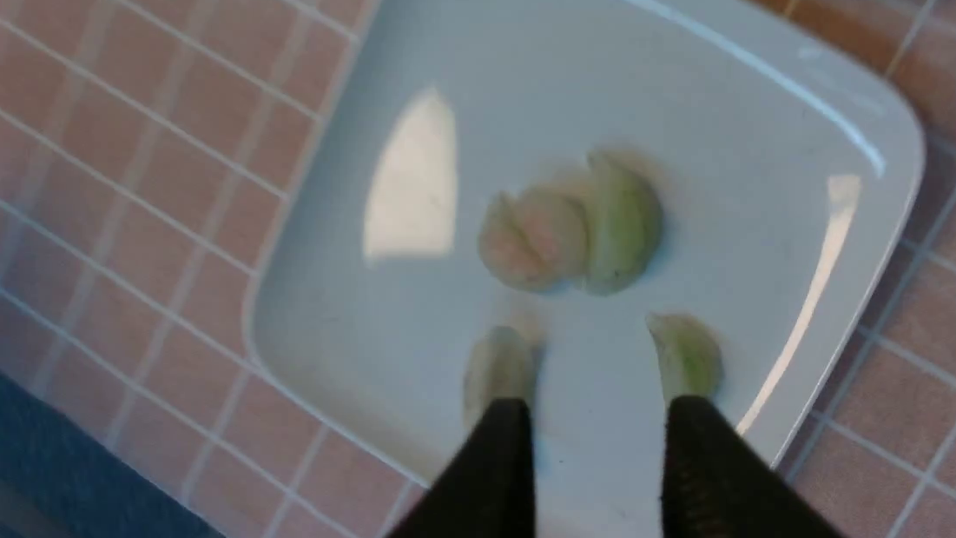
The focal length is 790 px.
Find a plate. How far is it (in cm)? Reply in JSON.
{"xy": [518, 56], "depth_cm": 35.0}
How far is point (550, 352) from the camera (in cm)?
35.7
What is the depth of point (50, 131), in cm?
39.6
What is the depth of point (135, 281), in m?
0.392
